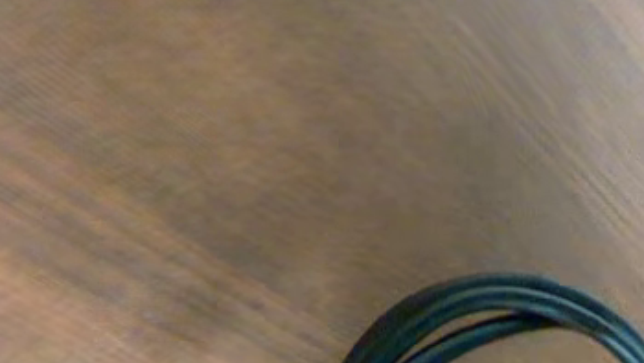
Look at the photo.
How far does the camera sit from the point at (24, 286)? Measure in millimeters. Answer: 177 millimeters, roughly.
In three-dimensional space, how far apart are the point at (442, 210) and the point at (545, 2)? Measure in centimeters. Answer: That's roughly 13.5 centimeters.
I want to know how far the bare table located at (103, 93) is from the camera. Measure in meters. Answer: The bare table located at (103, 93) sits about 0.195 meters away.
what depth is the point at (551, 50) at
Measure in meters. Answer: 0.317 meters or so.
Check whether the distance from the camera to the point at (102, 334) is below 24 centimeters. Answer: Yep
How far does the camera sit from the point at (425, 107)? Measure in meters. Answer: It's about 0.267 meters away.
